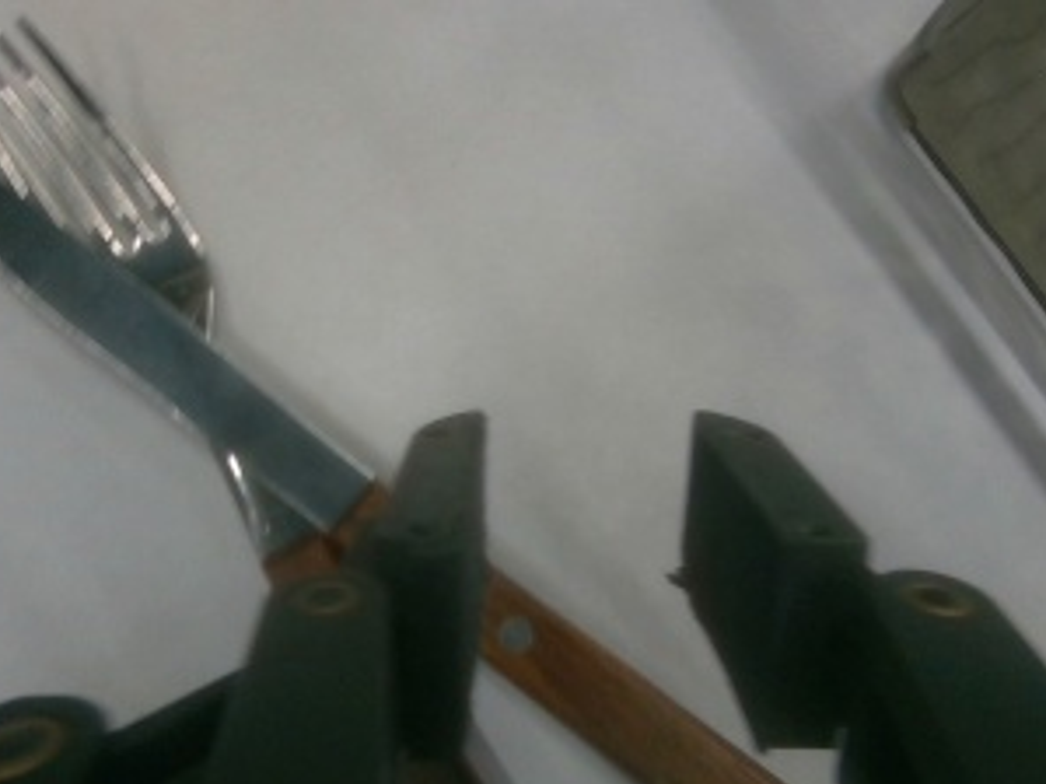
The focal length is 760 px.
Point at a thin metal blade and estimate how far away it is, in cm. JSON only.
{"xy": [92, 288], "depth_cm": 14.3}
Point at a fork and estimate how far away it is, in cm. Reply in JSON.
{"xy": [64, 159], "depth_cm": 15.2}
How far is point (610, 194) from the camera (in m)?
0.158
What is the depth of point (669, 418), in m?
0.153
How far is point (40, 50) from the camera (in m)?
0.155
